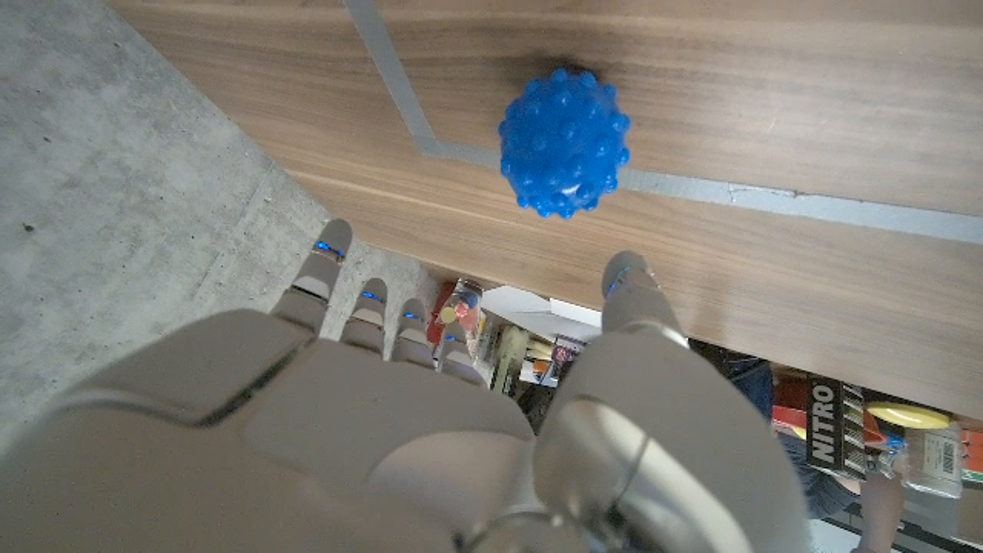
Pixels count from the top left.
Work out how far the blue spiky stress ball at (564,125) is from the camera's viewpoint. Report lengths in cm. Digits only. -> 13.8
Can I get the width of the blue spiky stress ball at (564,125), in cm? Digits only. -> 5.3
